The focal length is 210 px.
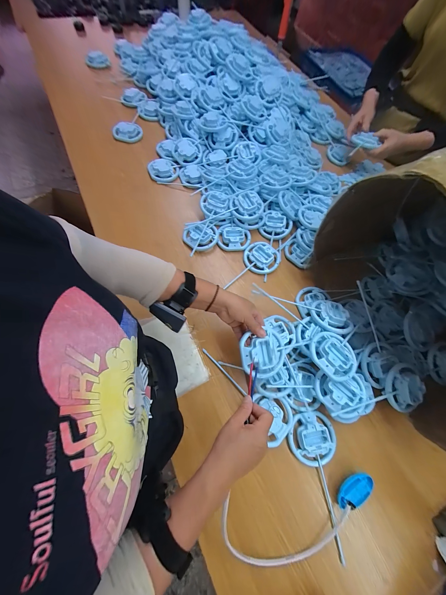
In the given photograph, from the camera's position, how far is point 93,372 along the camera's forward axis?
6.50 inches

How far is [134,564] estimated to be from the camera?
22.3cm

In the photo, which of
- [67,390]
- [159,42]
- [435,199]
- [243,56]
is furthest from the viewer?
[159,42]

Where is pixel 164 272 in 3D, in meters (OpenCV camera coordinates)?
(-0.105, -0.045, 0.382)

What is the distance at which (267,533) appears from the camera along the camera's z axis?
38.4cm

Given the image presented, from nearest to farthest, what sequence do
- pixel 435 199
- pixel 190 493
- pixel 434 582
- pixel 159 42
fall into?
pixel 190 493 < pixel 434 582 < pixel 435 199 < pixel 159 42

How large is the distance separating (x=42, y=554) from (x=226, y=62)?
129.2 centimetres

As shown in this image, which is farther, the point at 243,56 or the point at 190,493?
the point at 243,56

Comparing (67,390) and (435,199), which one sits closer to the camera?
(67,390)

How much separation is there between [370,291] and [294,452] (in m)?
0.470

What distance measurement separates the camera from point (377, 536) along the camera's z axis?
40.5 centimetres

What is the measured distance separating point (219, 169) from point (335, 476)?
940 mm

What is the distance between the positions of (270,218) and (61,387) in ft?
2.221

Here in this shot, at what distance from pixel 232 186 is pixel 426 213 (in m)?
0.566

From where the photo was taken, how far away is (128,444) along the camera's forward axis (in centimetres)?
16.6

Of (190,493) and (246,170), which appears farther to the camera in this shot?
(246,170)

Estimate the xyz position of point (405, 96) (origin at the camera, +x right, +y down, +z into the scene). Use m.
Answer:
(0.650, -0.713, 0.752)

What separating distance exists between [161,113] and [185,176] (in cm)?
42.1

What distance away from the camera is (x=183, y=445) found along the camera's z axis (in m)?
0.430

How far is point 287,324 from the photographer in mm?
537

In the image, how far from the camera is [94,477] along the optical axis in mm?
141

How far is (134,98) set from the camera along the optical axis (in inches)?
38.07

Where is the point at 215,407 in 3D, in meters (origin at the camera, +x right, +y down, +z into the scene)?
(-0.016, 0.243, 0.466)
